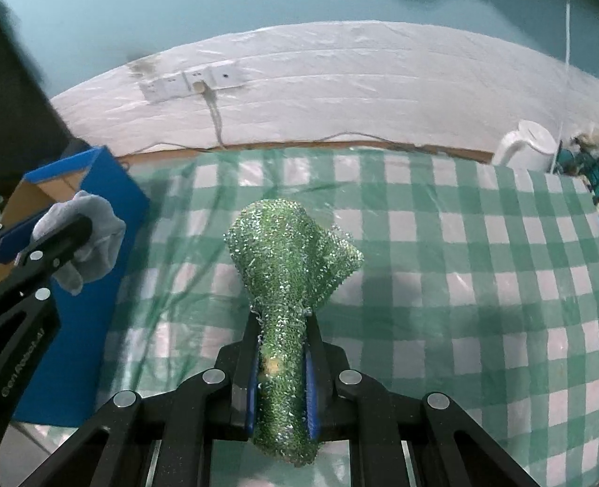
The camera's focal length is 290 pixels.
Depth comparison of the green checked tablecloth at (457,273) and the glittery green scrubber at (290,268): the farther is the green checked tablecloth.
The depth of the socket strip at (192,81) is 0.71 m.
Checking the cloth at (93,238) against the spot at pixel (89,120), the farther from the camera turns out to be the spot at pixel (89,120).
From the camera's viewpoint, the farther of the spot at pixel (171,79) and the spot at pixel (416,59) is the spot at pixel (171,79).
The spot at pixel (101,286) lies at roughly 0.26 m from the camera.
The spot at pixel (389,83) has a depth from the camera of 0.65 m.
The depth of the spot at pixel (112,47) is 0.58 m.
